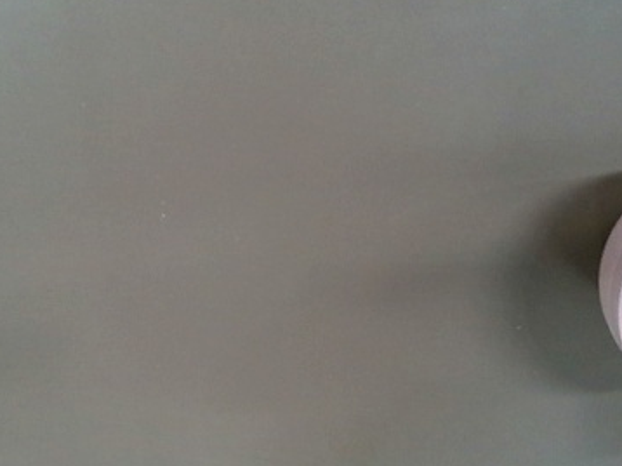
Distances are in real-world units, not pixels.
Euclidean distance the spot at pixel 565,153 to the spot at pixel 320,244	20.8 cm
Euclidean distance the spot at pixel 212,80 to the spot at pixel 212,461	34.2 cm
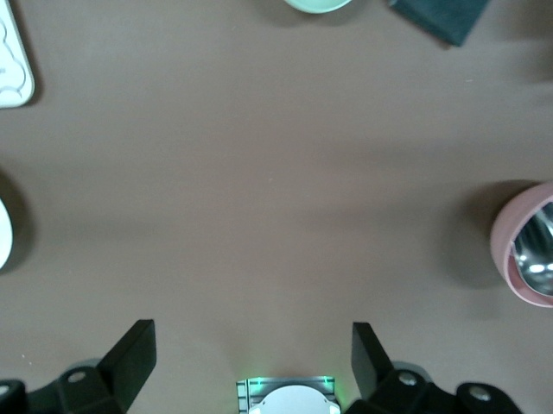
Euclidean distance the spot at pixel 244,99 to the spot at pixel 213,91	4.4 cm
Euclidean distance the spot at pixel 22,139 to the spot at pixel 195,250	29.9 cm
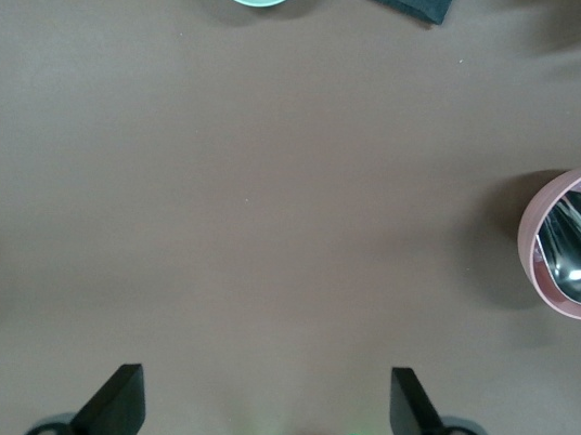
Euclidean distance the spot at pixel 569,429 to the spot at pixel 173,44	82.3 cm
Euclidean distance the spot at pixel 97,149 to the spot at pixel 117,150	2.6 cm
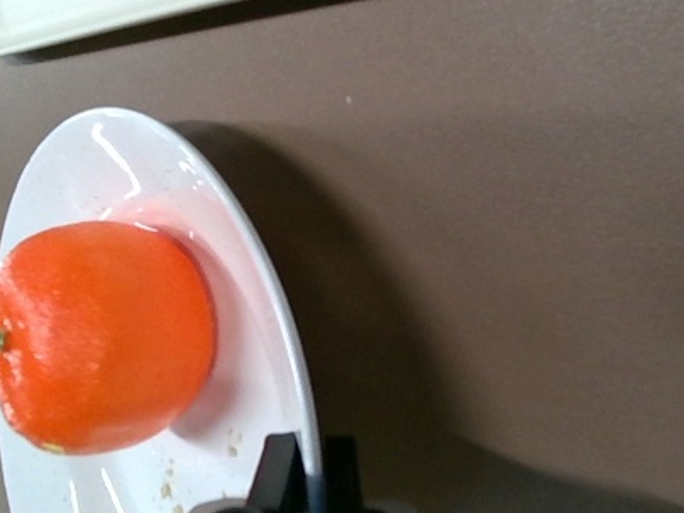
Euclidean distance the spot at pixel 258,134 to the spot at pixel 647,312	11.9 cm
Euclidean distance the spot at pixel 498,210 to the spot at pixel 85,434	12.8 cm
